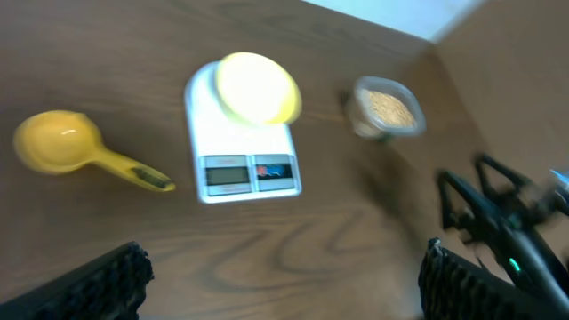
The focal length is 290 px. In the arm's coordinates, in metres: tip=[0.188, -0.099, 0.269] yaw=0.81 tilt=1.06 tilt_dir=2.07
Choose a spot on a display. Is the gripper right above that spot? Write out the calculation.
Display: pixel (232, 174)
Spot straight below the gripper: (159, 305)
Error right in the image ≈ 0.056 m
Error up in the image ≈ 0.162 m
Image right, in the arm's axes = (cos(yaw), sin(yaw)) = (cos(0.81), sin(0.81)) = (0.689, 0.724)
Image up, in the arm's axes = (-sin(yaw), cos(yaw)) = (-0.724, 0.689)
Move = error right × image right + error up × image up = 0.056 × (0.689, 0.724) + 0.162 × (-0.724, 0.689) = (-0.079, 0.152) m
Target = tip + move = (0.188, -0.099) + (-0.079, 0.152) = (0.109, 0.053) m
Distance to move = √((-0.079)² + 0.152²) = 0.171 m
Lined up (within 0.02 m)? 0.171 ≥ 0.02, so no
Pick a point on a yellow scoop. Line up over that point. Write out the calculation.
Yellow scoop: pixel (58, 143)
Spot straight below the gripper: (159, 305)
Error right in the image ≈ -0.139 m
Error up in the image ≈ 0.147 m
Image right, in the arm's axes = (cos(yaw), sin(yaw)) = (cos(0.81), sin(0.81)) = (0.689, 0.724)
Image up, in the arm's axes = (-sin(yaw), cos(yaw)) = (-0.724, 0.689)
Move = error right × image right + error up × image up = -0.139 × (0.689, 0.724) + 0.147 × (-0.724, 0.689) = (-0.202, 0.001) m
Target = tip + move = (0.188, -0.099) + (-0.202, 0.001) = (-0.014, -0.098) m
Distance to move = √((-0.202)² + 0.001²) = 0.202 m
Already lined up (within 0.02 m)? 0.202 ≥ 0.02, so no
